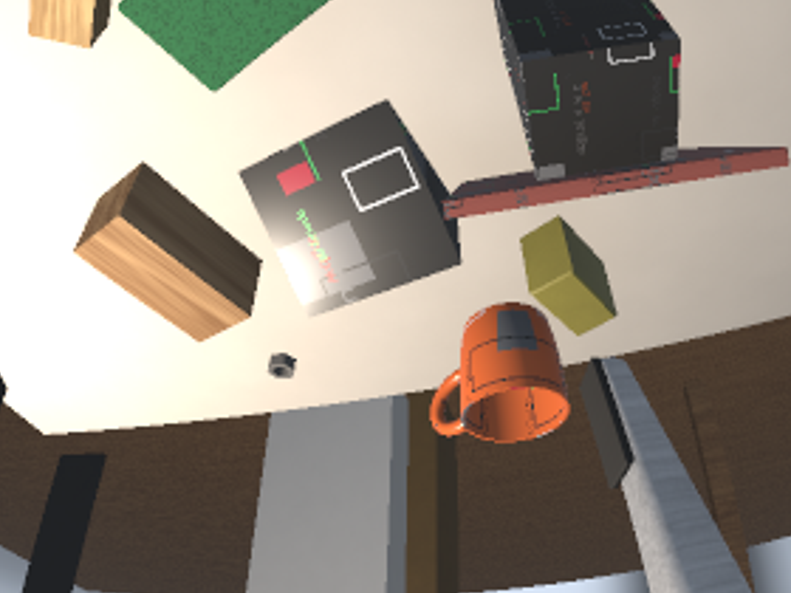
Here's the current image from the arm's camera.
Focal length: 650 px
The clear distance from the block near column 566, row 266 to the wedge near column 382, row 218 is 4.8 cm.
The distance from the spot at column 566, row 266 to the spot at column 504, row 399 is 14.3 cm.
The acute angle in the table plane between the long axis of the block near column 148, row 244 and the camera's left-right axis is 55°.
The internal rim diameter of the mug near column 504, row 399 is 6.7 cm.
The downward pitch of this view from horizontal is 41°.
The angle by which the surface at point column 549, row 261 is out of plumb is 0°.
